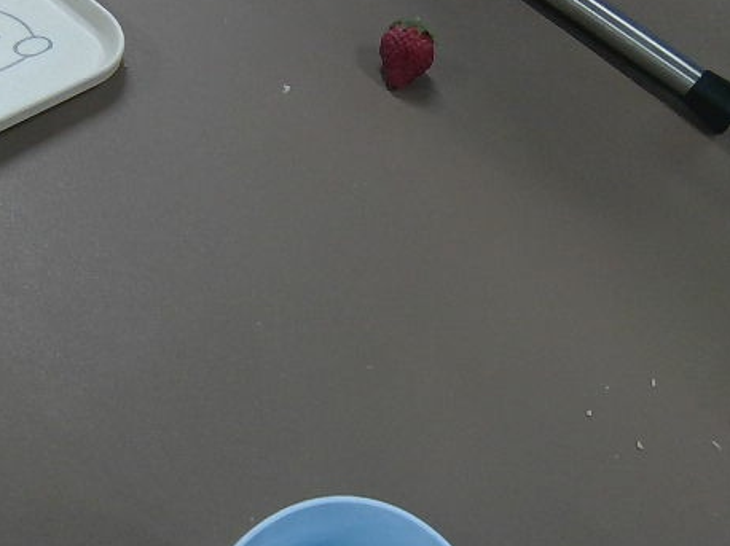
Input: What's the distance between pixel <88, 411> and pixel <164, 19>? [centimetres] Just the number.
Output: 22.8
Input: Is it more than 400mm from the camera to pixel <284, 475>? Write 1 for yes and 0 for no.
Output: 0
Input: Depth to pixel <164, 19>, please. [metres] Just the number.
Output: 0.397
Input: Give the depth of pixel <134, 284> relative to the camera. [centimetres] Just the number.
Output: 30.1
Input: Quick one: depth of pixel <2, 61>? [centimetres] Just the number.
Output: 34.3
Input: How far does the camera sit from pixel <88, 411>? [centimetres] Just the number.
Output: 26.6
